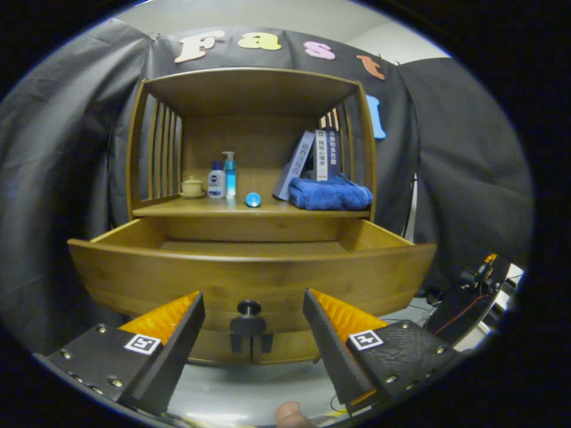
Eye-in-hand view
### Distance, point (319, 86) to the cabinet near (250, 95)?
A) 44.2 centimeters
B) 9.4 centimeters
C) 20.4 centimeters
C

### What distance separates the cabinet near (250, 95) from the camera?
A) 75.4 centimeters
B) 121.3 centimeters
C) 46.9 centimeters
C

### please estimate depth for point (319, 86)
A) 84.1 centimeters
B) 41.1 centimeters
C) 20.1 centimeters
B

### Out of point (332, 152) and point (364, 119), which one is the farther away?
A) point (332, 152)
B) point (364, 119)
A

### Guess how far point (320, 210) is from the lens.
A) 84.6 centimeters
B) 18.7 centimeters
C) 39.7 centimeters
C

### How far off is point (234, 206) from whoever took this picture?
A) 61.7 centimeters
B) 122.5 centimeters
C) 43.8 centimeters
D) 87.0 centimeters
C

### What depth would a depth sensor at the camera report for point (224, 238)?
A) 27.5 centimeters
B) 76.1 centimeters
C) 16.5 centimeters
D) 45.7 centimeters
D

